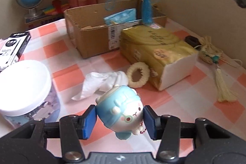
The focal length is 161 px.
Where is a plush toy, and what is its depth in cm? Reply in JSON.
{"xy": [121, 110], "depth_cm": 14.0}
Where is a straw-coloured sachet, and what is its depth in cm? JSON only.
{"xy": [209, 53], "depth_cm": 32.8}
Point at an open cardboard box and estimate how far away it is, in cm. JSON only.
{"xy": [96, 34], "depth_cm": 30.9}
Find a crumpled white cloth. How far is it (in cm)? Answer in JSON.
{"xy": [101, 82], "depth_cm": 25.2}
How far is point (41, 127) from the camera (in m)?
0.084
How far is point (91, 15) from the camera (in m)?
0.417
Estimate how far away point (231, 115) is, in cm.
23.2
